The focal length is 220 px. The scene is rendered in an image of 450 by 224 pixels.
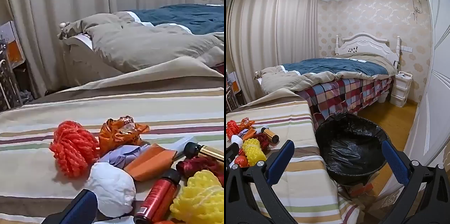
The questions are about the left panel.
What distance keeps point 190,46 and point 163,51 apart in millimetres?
69

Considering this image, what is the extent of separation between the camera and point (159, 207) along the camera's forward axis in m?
0.180

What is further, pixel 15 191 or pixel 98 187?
pixel 15 191

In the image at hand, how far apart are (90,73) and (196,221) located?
3.640 feet

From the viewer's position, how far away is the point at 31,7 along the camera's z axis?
5.471 feet

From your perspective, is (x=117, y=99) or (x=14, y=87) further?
(x=14, y=87)

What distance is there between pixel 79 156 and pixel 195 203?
146mm

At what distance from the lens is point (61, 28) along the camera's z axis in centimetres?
166.2

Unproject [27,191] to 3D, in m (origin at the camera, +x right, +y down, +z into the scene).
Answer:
(-0.116, 0.096, 0.258)

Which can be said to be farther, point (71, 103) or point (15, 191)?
point (71, 103)

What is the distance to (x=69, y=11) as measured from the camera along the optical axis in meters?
1.815

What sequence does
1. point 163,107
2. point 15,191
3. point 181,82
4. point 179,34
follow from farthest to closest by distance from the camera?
point 179,34
point 181,82
point 163,107
point 15,191

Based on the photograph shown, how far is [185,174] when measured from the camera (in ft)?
0.708

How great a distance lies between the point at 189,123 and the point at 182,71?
0.462 ft

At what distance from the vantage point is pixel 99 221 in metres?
0.203

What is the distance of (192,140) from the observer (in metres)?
0.260

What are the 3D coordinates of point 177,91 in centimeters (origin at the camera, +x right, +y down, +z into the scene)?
(12.1, -3.9, 39.5)

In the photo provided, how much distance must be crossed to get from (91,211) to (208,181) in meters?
0.105

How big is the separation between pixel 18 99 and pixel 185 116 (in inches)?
59.29

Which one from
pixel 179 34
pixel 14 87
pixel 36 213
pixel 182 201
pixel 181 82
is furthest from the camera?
pixel 14 87

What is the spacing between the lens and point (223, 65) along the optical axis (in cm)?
52.6

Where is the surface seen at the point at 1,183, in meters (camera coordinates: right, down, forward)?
(-0.167, 0.095, 0.278)

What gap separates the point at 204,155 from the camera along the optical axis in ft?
0.727
